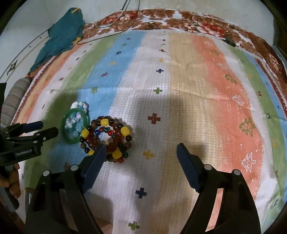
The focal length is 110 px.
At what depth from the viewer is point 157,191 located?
12.5cm

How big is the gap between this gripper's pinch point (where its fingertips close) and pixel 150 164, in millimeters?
35

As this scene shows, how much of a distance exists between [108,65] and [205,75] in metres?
0.262

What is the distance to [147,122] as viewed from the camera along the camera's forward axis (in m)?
0.177

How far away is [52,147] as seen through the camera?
0.172 meters

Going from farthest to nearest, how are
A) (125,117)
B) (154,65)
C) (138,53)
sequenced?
1. (138,53)
2. (154,65)
3. (125,117)

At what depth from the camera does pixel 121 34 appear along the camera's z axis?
1.347 feet

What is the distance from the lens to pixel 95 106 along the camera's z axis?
212 mm

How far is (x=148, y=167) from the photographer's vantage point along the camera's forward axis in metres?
0.144

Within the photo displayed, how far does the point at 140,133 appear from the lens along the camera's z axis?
0.170 meters

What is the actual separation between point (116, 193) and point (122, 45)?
0.433 m

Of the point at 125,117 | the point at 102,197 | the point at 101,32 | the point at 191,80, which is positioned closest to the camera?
the point at 102,197

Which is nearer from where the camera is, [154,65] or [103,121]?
[103,121]

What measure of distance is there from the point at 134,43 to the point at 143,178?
40.3 cm

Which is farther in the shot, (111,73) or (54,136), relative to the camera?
(111,73)

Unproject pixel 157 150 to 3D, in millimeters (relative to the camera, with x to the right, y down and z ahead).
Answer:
(20, 47, 155)

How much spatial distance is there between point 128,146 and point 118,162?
3.1 centimetres

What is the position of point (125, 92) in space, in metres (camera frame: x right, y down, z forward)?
(-0.036, -0.049, 0.216)

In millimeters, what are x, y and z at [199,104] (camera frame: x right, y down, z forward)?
(103, -24, 181)

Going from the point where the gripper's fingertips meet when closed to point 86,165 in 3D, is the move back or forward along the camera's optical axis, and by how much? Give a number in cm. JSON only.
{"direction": "back", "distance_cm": 5.9}

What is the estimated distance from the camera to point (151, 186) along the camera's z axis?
0.130m

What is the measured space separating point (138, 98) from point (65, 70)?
34.5 centimetres

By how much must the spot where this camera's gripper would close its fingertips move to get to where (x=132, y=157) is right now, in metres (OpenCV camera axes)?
(-0.018, 0.022, 0.025)

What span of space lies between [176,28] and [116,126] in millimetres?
557

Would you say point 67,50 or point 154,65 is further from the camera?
point 67,50

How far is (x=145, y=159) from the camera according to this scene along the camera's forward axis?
0.150 metres

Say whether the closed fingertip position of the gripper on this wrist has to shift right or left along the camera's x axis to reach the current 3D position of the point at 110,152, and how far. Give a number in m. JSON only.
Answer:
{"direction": "left", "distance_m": 0.049}
